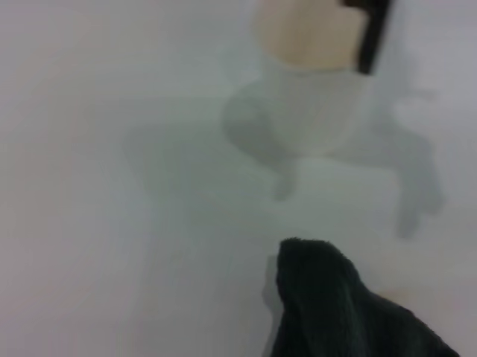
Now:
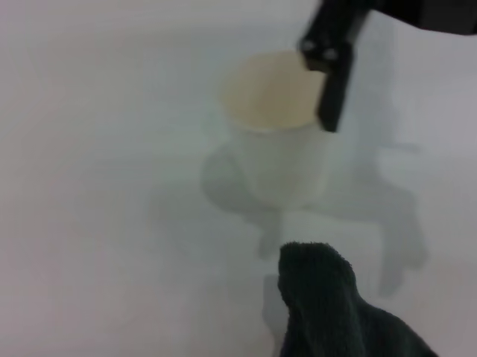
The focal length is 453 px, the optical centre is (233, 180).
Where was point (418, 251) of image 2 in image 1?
[436, 201]
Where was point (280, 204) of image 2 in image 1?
[298, 151]
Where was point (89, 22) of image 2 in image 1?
out of view
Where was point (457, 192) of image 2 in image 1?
[476, 143]
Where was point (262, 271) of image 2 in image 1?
[280, 217]
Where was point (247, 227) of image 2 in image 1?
[264, 173]
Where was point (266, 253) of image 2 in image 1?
[284, 199]
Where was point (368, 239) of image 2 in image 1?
[387, 188]
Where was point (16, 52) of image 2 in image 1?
out of view
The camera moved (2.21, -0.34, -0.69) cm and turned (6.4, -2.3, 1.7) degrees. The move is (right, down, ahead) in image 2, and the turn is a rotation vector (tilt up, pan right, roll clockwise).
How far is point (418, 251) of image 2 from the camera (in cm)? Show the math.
In image 1: (436, 201)
Lens distortion: small
With the camera's turn undone = (436, 201) rotated by (-6.4, 2.3, -1.7) degrees = (462, 247)
Parallax in x = 462 - 418 = 44 px
Pixels from centre = 462 - 233 = 229 px
Depth = (focal length · move right - pixels from centre · move ahead) / parallax = (453 · 2.21 - 229 · (-0.69)) / 44 = (1001.13 - (-158.01)) / 44 = 1159.14 / 44 = 26.3 cm
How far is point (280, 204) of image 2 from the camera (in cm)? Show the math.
In image 1: (298, 151)
Lens distortion: small
With the camera's turn undone = (298, 151) rotated by (-6.4, 2.3, -1.7) degrees = (316, 199)
Parallax in x = 316 - 280 = 36 px
Pixels from centre = 316 - 233 = 83 px
Depth = (focal length · move right - pixels from centre · move ahead) / parallax = (453 · 2.21 - 83 · (-0.69)) / 36 = (1001.13 - (-57.27)) / 36 = 1058.4 / 36 = 29.4 cm
